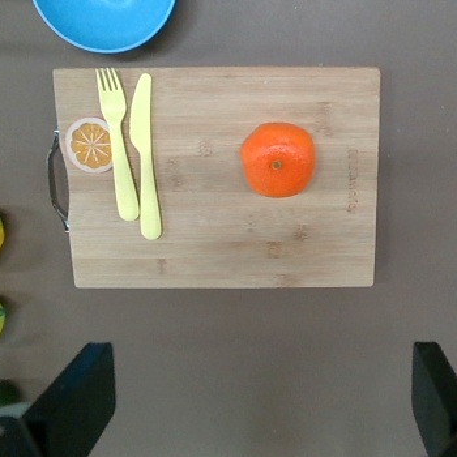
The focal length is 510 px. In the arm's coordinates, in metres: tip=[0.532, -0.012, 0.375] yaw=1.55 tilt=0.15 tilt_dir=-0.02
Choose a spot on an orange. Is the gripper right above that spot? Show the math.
Orange: pixel (280, 150)
Spot straight below the gripper: (285, 149)
Gap right in the picture ~ -0.005 m
Gap up in the picture ~ -0.001 m
Picture right, in the arm's axes = (cos(yaw), sin(yaw)) = (cos(1.55), sin(1.55)) = (0.021, 1.000)
Picture up, in the arm's axes = (-sin(yaw), cos(yaw)) = (-1.000, 0.021)
Move = gap right * picture right + gap up * picture up = -0.005 * (0.021, 1.000) + (-0.001) * (-1.000, 0.021) = (0.001, -0.005) m
Target = tip + move = (0.532, -0.012) + (0.001, -0.005) = (0.533, -0.017) m
Length of the move = sqrt(0.001**2 + (-0.005)**2) = 0.005 m
Lined up (within 0.02 m)? 0.005 < 0.02, so yes
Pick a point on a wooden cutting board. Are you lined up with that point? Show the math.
Wooden cutting board: pixel (230, 235)
Spot straight below the gripper: (285, 149)
Gap right in the picture ~ -0.062 m
Gap up in the picture ~ -0.104 m
Picture right, in the arm's axes = (cos(yaw), sin(yaw)) = (cos(1.55), sin(1.55)) = (0.021, 1.000)
Picture up, in the arm's axes = (-sin(yaw), cos(yaw)) = (-1.000, 0.021)
Move = gap right * picture right + gap up * picture up = -0.062 * (0.021, 1.000) + (-0.104) * (-1.000, 0.021) = (0.103, -0.064) m
Target = tip + move = (0.532, -0.012) + (0.103, -0.064) = (0.635, -0.076) m
Length of the move = sqrt(0.103**2 + (-0.064)**2) = 0.121 m
Lined up (within 0.02 m)? 0.121 >= 0.02, so no
